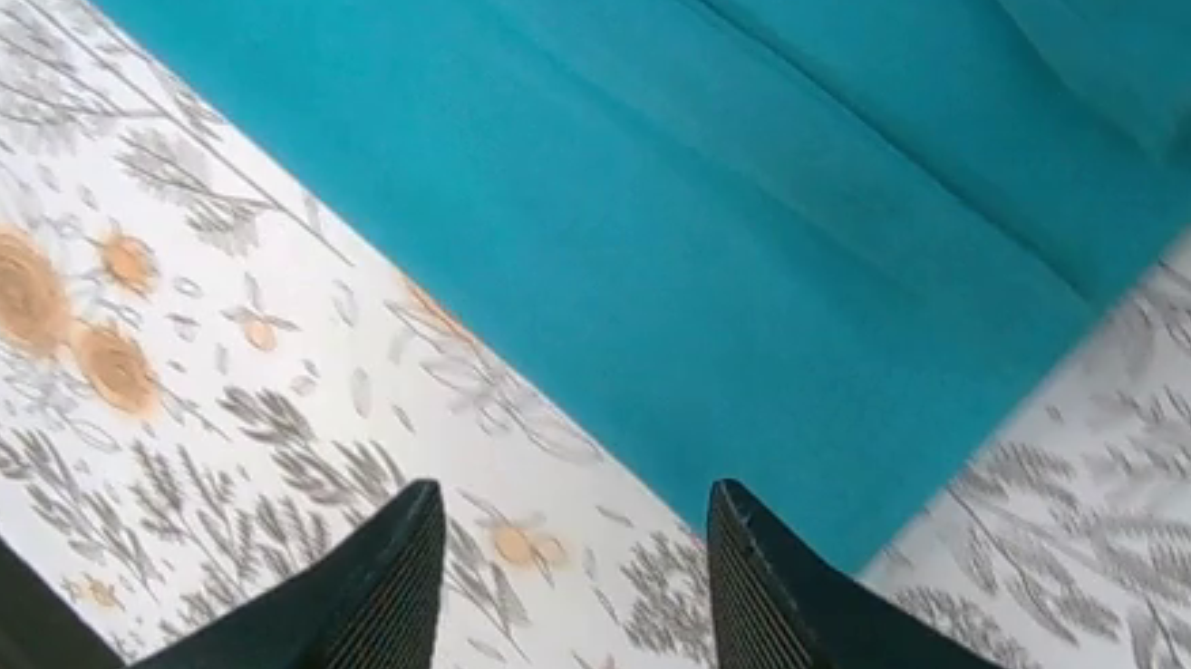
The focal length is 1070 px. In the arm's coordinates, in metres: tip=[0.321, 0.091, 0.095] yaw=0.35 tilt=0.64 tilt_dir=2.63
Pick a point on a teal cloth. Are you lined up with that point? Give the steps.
Teal cloth: at (779, 55)
Where the gripper would land if it went straight down: (751, 322)
Gap right in the picture ~ 0.002 m
Gap up in the picture ~ 0.052 m
Picture right, in the arm's axes = (cos(yaw), sin(yaw)) = (cos(0.35), sin(0.35)) = (0.939, 0.343)
Picture up, in the arm's axes = (-sin(yaw), cos(yaw)) = (-0.343, 0.939)
Move = gap right * picture right + gap up * picture up = 0.002 * (0.939, 0.343) + 0.052 * (-0.343, 0.939) = (-0.016, 0.050) m
Goal = tip + move = (0.321, 0.091) + (-0.016, 0.050) = (0.305, 0.141) m
Distance to move = sqrt((-0.016)**2 + 0.050**2) = 0.052 m
Lined up (within 0.02 m)? 0.052 >= 0.02, so no
